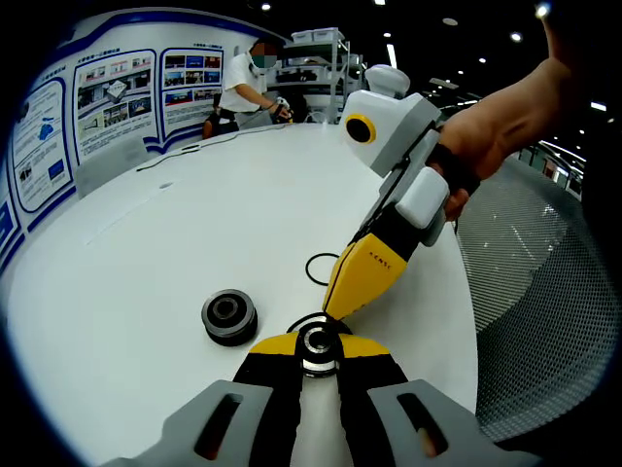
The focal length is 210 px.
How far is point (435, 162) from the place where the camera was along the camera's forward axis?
0.11 metres

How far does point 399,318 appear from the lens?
0.15m

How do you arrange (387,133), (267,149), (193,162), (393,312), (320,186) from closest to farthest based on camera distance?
(387,133) → (393,312) → (320,186) → (193,162) → (267,149)

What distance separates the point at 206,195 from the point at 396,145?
1.090 ft

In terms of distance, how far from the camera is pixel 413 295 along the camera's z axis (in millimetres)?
173

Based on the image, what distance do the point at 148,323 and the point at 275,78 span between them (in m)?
2.89

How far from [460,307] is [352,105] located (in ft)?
0.67

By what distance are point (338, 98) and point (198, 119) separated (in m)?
1.90

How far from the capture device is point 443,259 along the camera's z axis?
21.4 centimetres

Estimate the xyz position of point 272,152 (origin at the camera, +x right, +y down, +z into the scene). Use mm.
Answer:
(-133, -270, 597)

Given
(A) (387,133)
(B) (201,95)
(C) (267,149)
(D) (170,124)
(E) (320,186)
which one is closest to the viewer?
(A) (387,133)

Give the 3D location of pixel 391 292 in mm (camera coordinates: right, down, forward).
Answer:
(70, 49, 177)

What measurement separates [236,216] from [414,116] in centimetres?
24.9

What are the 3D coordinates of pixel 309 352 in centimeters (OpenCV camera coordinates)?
(-0.3, 6.8, 10.9)

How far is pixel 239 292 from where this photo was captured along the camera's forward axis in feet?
0.49

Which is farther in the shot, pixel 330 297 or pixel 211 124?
pixel 211 124

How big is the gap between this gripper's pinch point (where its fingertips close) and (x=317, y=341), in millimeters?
10

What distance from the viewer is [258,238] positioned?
235mm

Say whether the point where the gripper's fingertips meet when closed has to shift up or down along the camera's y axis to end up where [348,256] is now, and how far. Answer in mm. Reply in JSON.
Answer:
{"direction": "up", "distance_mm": 49}

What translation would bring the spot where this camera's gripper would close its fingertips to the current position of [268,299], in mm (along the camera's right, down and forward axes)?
(-43, -7, 52)

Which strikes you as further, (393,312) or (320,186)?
(320,186)

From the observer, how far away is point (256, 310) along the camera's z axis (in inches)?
5.78

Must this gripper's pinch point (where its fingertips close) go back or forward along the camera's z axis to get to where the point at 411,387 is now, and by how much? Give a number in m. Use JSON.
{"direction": "back", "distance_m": 0.065}

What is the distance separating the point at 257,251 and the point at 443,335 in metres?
0.20

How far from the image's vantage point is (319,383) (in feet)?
0.36

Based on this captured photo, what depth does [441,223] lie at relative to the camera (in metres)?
0.12

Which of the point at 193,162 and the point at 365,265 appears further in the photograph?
the point at 193,162
